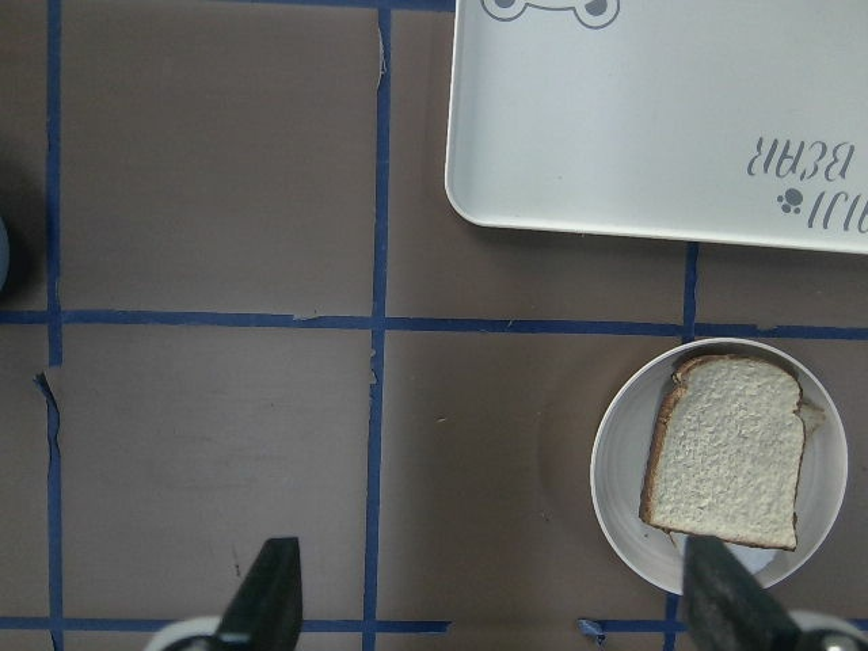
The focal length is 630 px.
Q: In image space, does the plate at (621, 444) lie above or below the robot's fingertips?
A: above
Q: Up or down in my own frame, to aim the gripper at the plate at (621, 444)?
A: down
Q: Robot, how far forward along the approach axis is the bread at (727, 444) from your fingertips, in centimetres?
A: about 29.2 centimetres
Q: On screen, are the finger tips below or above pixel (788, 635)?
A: above
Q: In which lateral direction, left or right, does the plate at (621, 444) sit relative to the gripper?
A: right
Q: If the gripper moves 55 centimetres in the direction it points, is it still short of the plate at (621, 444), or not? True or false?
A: false
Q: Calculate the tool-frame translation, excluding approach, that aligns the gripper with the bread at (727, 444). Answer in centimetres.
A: right: 19.9 centimetres, down: 5.9 centimetres
